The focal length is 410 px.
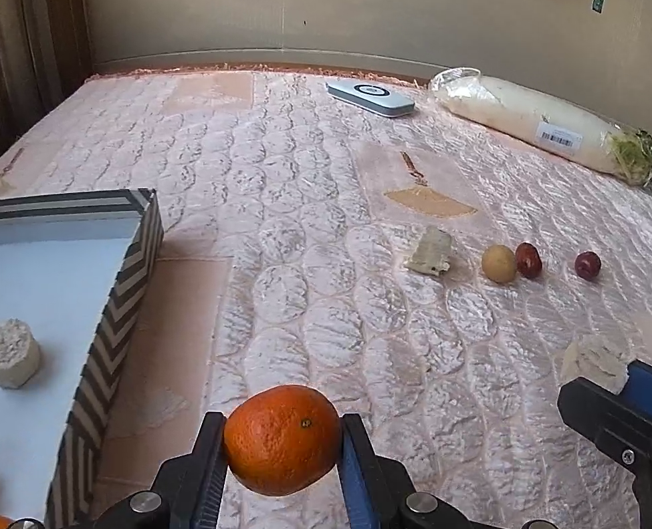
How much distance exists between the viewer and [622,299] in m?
0.26

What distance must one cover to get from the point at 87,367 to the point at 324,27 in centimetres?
74.0

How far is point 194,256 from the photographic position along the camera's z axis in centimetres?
23.4

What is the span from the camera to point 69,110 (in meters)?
0.42

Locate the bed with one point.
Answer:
[319,214]

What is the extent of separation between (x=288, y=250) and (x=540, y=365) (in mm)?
162

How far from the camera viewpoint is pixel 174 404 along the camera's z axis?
0.16 meters

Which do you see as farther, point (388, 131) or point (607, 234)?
point (388, 131)

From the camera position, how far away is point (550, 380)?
19.8 centimetres

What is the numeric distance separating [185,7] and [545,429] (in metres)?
0.80

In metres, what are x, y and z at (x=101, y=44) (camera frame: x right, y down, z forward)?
(-0.412, -0.452, 0.635)

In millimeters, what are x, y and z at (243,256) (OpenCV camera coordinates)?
(-48, -5, 236)

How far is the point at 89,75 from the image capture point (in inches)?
25.79

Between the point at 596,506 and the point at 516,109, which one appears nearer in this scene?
the point at 596,506

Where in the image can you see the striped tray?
(112,320)

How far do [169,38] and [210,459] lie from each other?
0.79m

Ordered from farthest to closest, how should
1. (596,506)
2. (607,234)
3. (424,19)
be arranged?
1. (424,19)
2. (607,234)
3. (596,506)

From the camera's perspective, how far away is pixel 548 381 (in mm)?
197

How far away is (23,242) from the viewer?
0.23m
